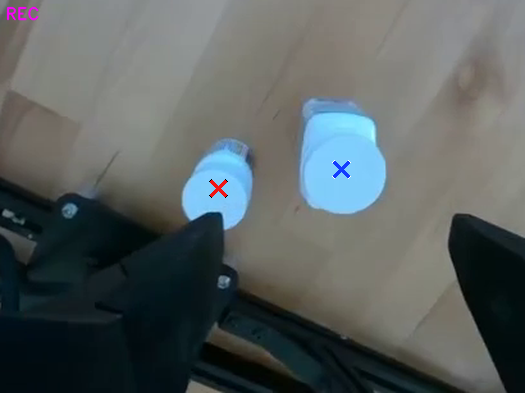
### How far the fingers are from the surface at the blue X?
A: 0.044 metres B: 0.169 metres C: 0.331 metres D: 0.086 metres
D

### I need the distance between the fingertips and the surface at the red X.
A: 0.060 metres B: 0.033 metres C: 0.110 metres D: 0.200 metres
C

